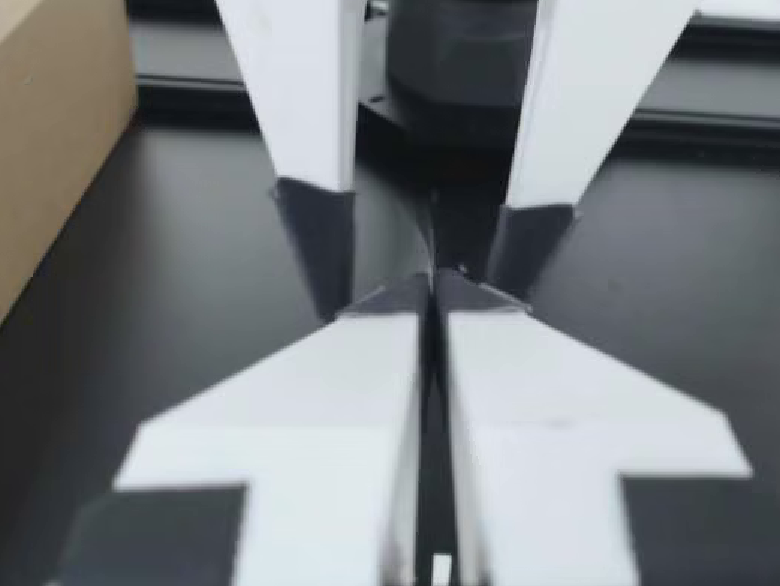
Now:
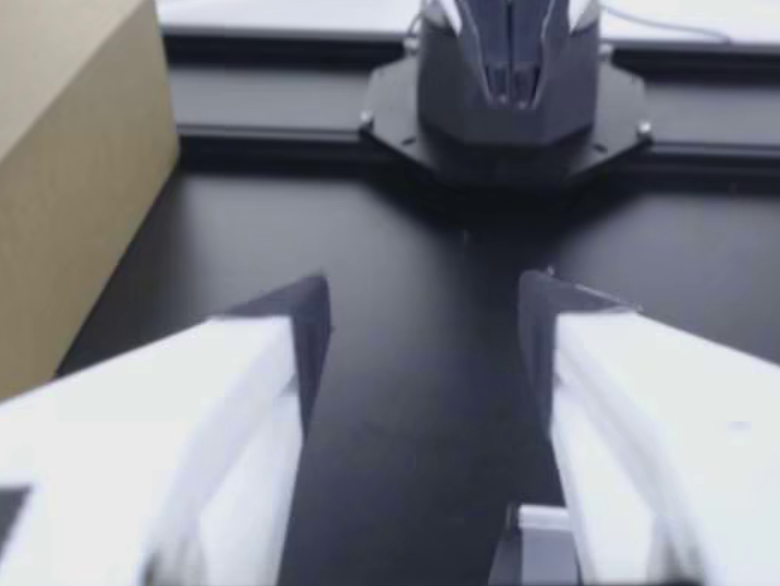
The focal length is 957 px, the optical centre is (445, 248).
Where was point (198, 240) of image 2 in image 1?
[156, 193]
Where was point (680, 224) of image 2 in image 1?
[649, 190]
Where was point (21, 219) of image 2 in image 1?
out of view
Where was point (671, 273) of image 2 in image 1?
[640, 238]
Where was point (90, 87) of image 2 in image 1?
[47, 26]
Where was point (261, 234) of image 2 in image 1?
[222, 189]
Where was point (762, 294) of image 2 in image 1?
[731, 261]
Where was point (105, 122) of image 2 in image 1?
[62, 64]
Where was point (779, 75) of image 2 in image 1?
[747, 49]
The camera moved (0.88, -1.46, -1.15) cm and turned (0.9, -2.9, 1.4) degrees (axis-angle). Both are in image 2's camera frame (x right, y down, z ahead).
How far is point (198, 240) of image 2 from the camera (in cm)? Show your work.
In image 1: (156, 193)
Lens distortion: small
Corrected for the turn = (156, 193) rotated by (-0.9, 2.9, -1.4) degrees = (207, 215)
Shift in y = 215 − 240 = -25 px
Pixels from centre = 215 − 248 = -33 px
Depth = (focal length × move down − pixels from centre × move ahead) / shift = (957 × (-1.46) − (-33) × (-1.15)) / (-25) = (-1397.22 − 37.95) / (-25) = -1435.17 / (-25) = 57.4 cm
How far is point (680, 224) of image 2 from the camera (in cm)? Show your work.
In image 1: (649, 190)
Lens distortion: small
Corrected for the turn = (649, 190) rotated by (-0.9, 2.9, -1.4) degrees = (699, 199)
Shift in y = 199 − 224 = -25 px
Pixels from centre = 199 − 248 = -49 px
Depth = (focal length × move down − pixels from centre × move ahead) / shift = (957 × (-1.46) − (-49) × (-1.15)) / (-25) = (-1397.22 − 56.35) / (-25) = -1453.57 / (-25) = 58.1 cm
